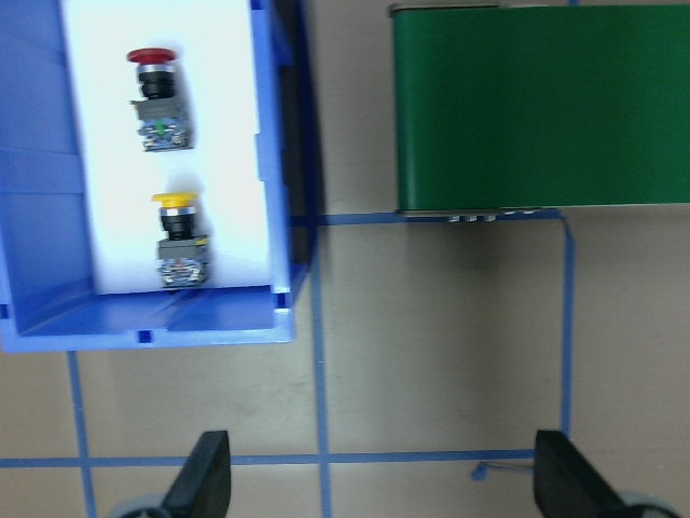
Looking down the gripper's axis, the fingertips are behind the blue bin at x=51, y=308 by 8.6 inches.
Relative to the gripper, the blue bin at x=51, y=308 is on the left.
